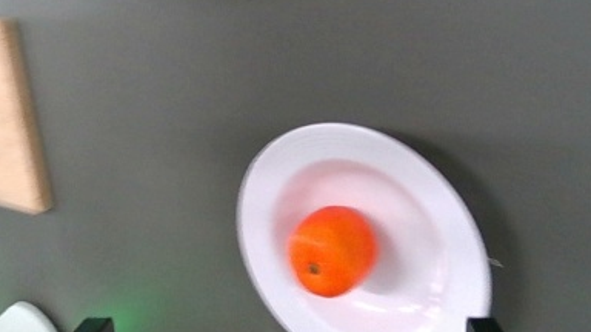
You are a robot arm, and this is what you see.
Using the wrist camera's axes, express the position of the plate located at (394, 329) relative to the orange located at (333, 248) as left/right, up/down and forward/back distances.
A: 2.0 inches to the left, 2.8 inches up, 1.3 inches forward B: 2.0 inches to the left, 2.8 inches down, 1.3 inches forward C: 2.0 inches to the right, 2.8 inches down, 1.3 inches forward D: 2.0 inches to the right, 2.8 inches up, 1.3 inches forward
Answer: C: 2.0 inches to the right, 2.8 inches down, 1.3 inches forward
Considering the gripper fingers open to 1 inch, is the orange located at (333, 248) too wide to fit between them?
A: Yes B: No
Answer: A: Yes
